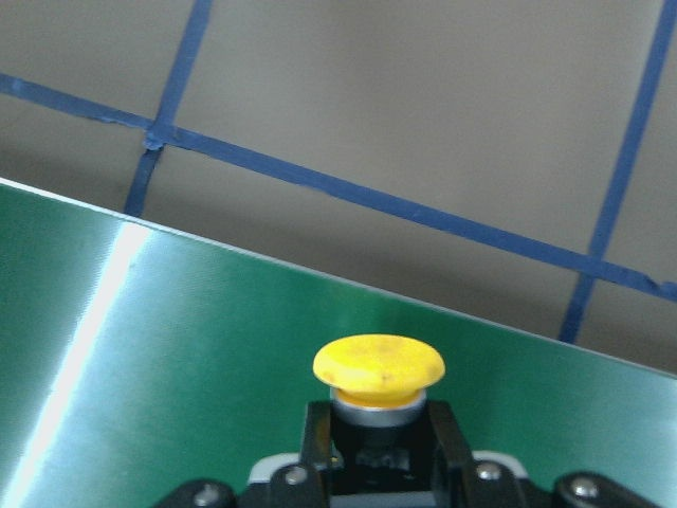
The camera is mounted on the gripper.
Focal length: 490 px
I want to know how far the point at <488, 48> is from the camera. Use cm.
The point at <488, 48> sits about 26.3 cm away.
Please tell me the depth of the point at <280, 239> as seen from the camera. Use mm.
262 mm or so.
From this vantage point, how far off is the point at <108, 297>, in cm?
The point at <108, 297> sits about 19.3 cm away.
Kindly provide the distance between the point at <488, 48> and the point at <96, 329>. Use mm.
About 234 mm, straight-line.
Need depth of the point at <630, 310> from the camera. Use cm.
Roughly 26.8 cm.
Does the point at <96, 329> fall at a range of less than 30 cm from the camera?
yep
